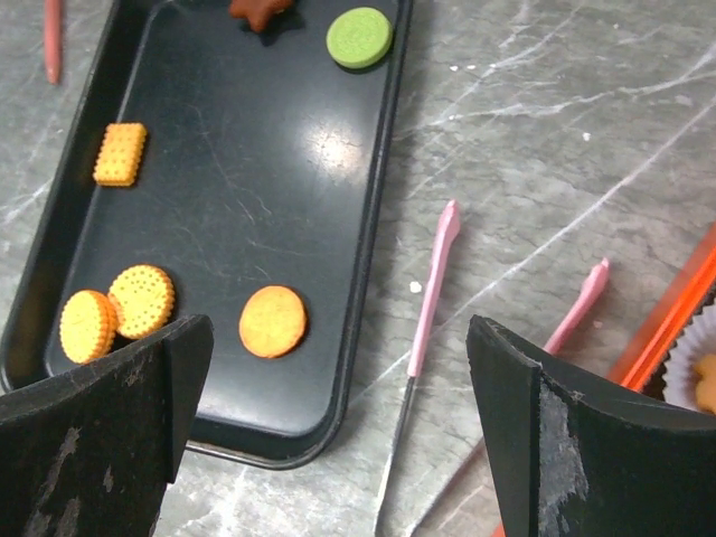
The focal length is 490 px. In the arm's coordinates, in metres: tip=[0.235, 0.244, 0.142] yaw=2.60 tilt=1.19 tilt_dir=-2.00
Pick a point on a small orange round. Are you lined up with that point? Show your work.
Small orange round: at (271, 327)
Going straight down, the gripper lands at: (408, 363)
Error right in the image: about -0.084 m
Error up in the image: about 0.024 m
Image right, in the arm's axes = (cos(yaw), sin(yaw)) = (cos(2.60), sin(2.60)) = (-0.857, 0.516)
Image up, in the arm's axes = (-sin(yaw), cos(yaw)) = (-0.516, -0.857)
Move = error right * image right + error up * image up = -0.084 * (-0.857, 0.516) + 0.024 * (-0.516, -0.857) = (0.060, -0.064) m
Goal = tip + move = (0.235, 0.244) + (0.060, -0.064) = (0.295, 0.180) m
Length of the move = sqrt(0.060^2 + (-0.064)^2) = 0.088 m
Lined up (within 0.02 m)? 0.088 >= 0.02, so no
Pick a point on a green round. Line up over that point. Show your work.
Green round: at (360, 28)
Going straight down, the gripper lands at: (408, 363)
Error right in the image: about -0.026 m
Error up in the image: about 0.224 m
Image right, in the arm's axes = (cos(yaw), sin(yaw)) = (cos(2.60), sin(2.60)) = (-0.857, 0.516)
Image up, in the arm's axes = (-sin(yaw), cos(yaw)) = (-0.516, -0.857)
Move = error right * image right + error up * image up = -0.026 * (-0.857, 0.516) + 0.224 * (-0.516, -0.857) = (-0.093, -0.205) m
Goal = tip + move = (0.235, 0.244) + (-0.093, -0.205) = (0.142, 0.039) m
Length of the move = sqrt((-0.093)^2 + (-0.205)^2) = 0.225 m
Lined up already (within 0.02 m)? 0.225 >= 0.02, so no
